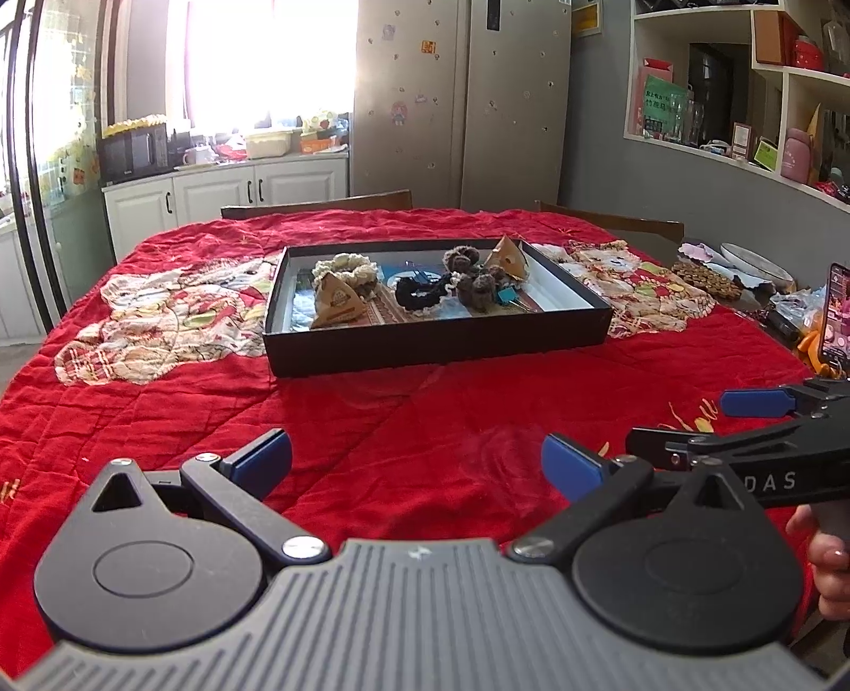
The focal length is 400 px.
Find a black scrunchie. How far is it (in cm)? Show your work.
Pixel: (414, 296)
Endpoints: (395, 295), (447, 291)
Apparent span = sqrt((447 - 395)^2 + (295 - 291)^2) = 52 px
Real span: about 5.4 cm
Distance from the camera = focal length * real span / apparent span = 400 * 5.4 / 52 = 41.5 cm
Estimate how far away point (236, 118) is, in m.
1.88
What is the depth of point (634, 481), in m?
0.08
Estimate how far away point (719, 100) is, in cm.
94.8
